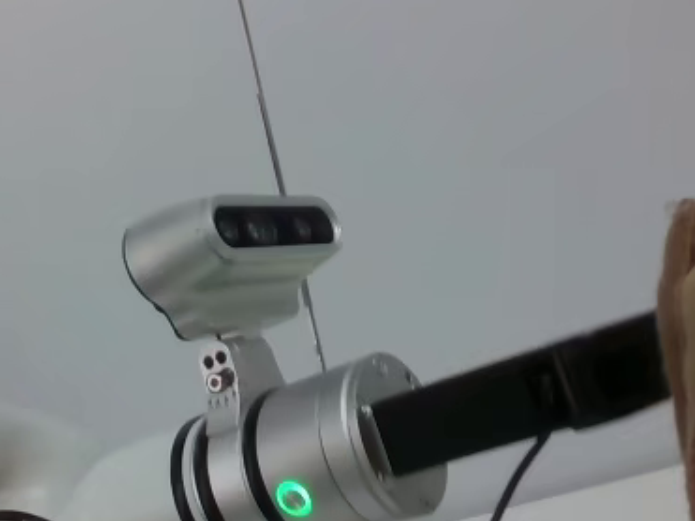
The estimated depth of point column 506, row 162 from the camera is 0.814m.
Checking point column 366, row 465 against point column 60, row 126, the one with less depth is point column 366, row 465.
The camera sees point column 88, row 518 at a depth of 0.465m.
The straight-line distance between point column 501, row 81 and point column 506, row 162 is 0.057m.
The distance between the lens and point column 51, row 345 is 0.773m.
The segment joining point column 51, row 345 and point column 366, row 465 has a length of 0.420m.
